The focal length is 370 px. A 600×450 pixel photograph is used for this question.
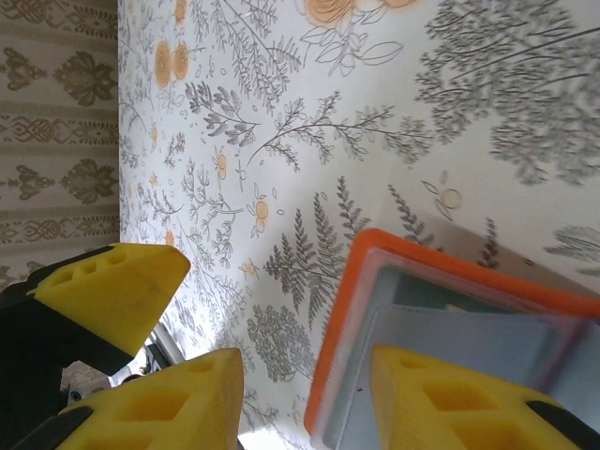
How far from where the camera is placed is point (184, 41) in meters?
0.29

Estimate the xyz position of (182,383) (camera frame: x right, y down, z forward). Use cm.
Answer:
(-2.4, 3.1, 7.1)

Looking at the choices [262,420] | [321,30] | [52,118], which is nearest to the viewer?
[321,30]

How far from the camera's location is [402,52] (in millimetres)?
145

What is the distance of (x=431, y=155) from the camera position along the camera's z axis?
14.0cm

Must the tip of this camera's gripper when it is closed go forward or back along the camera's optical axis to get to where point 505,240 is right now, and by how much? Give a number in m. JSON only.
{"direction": "forward", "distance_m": 0.030}

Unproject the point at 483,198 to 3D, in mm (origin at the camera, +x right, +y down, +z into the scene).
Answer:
(63, -9, 127)

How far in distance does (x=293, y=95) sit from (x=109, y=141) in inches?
17.07

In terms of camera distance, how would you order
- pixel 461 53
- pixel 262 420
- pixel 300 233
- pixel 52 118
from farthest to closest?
pixel 52 118
pixel 262 420
pixel 300 233
pixel 461 53

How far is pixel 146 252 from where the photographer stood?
0.558ft

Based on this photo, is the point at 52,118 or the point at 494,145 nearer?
the point at 494,145

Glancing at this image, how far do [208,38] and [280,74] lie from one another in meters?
0.09

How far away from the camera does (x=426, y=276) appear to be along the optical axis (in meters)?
0.11

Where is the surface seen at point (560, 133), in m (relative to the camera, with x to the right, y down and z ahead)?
(0.077, -0.027, 0.108)

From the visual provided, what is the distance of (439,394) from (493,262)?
7.2cm

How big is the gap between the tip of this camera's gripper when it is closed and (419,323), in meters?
0.04

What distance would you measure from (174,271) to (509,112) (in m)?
0.15

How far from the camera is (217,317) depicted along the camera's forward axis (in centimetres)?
30.0

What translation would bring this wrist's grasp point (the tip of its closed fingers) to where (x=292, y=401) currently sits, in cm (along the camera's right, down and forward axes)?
(-0.8, 7.6, 13.7)

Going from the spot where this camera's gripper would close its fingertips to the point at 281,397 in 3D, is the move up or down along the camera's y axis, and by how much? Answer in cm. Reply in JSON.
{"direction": "down", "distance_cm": 7.8}

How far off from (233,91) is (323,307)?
15.2 cm

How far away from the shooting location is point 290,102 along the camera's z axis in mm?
200

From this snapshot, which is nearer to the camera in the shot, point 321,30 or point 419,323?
point 419,323

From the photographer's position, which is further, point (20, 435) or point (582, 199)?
point (20, 435)

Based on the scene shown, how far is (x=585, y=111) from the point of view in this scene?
0.10m

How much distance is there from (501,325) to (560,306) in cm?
1.7

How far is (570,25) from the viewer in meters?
0.10
